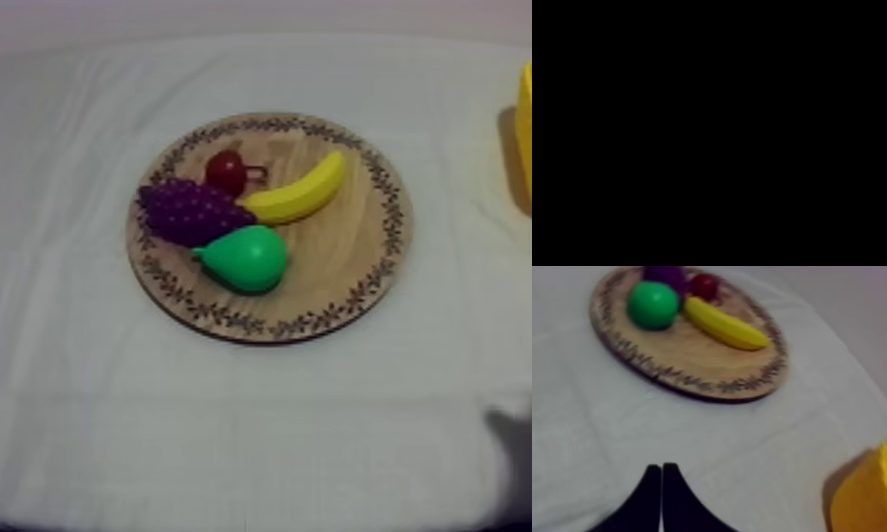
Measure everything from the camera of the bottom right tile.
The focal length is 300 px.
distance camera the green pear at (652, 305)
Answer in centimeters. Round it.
Close to 35 centimeters.
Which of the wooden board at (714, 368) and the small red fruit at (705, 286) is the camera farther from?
The small red fruit is the more distant one.
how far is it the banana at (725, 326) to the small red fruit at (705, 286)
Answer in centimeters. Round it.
9 centimeters
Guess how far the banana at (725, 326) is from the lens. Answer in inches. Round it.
I'd say 15 inches.
